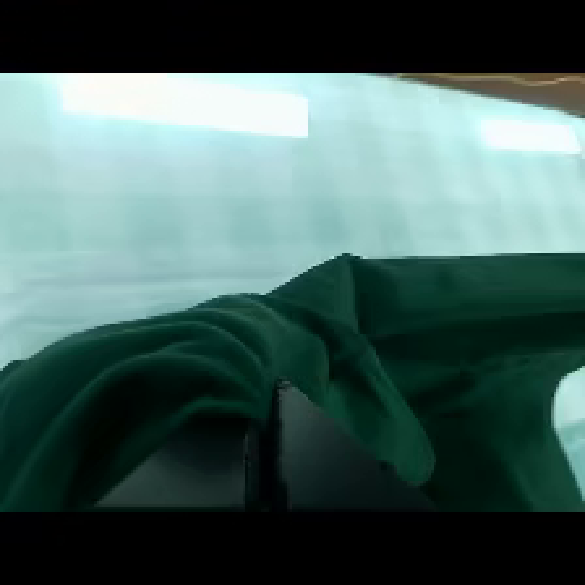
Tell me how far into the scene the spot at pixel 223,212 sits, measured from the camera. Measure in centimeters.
45.7
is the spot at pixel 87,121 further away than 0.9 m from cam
No.
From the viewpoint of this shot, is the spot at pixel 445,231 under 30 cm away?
No.
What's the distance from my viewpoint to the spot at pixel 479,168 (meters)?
0.659
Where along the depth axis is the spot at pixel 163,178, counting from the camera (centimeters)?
43.7
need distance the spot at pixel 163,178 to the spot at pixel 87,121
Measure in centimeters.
6.2
